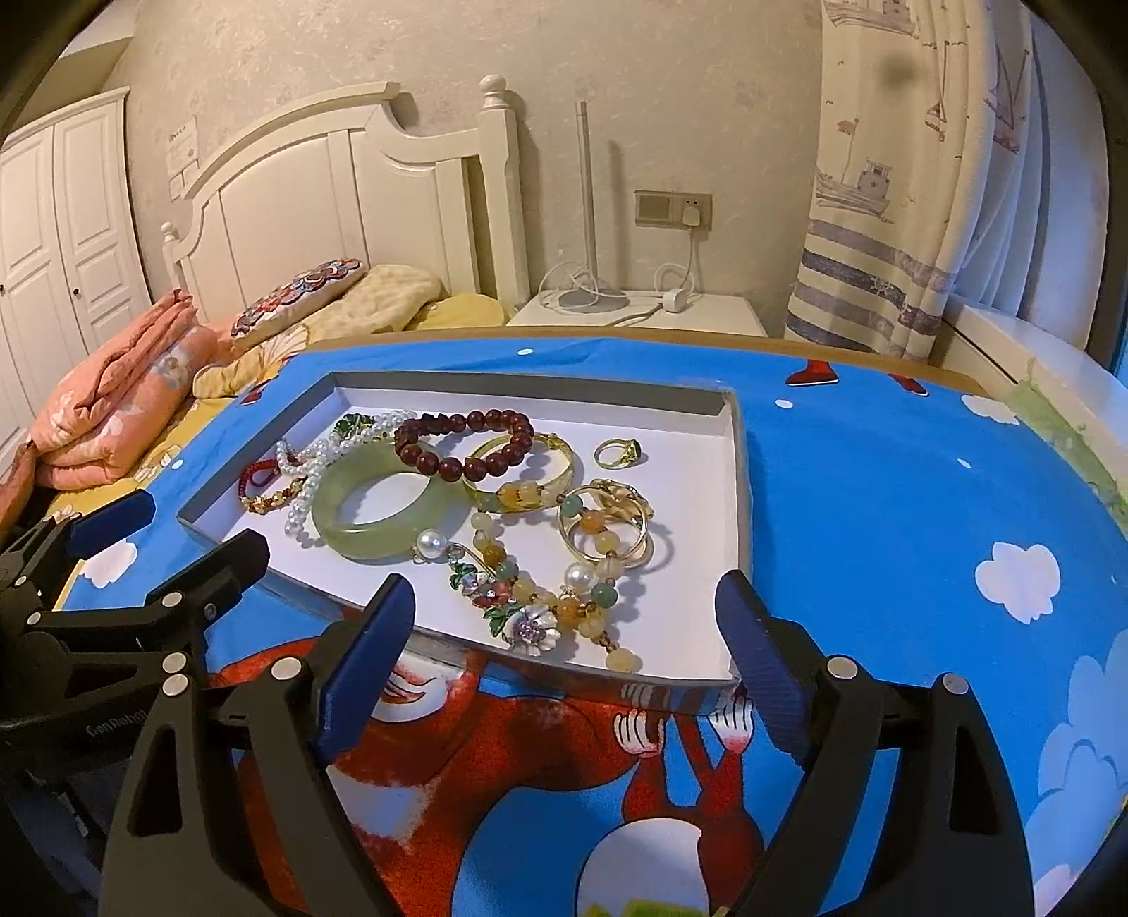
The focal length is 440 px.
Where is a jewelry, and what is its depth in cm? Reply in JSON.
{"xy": [409, 450], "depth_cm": 20.4}
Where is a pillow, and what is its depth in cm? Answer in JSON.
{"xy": [283, 307], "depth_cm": 73.7}
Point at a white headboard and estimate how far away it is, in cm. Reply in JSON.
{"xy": [326, 176], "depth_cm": 85.5}
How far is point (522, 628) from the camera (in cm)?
14.7
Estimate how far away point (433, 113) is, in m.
0.771
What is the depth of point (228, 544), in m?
0.108
